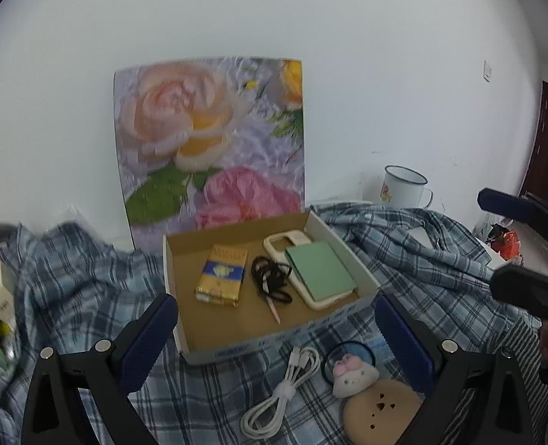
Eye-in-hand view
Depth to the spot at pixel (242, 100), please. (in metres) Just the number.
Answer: 0.317
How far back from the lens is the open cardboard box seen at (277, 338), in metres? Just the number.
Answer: 0.218
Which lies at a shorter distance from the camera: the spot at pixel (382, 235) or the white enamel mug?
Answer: spot at pixel (382, 235)
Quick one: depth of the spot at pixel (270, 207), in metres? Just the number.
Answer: 0.388
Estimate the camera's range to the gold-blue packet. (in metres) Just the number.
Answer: 0.285
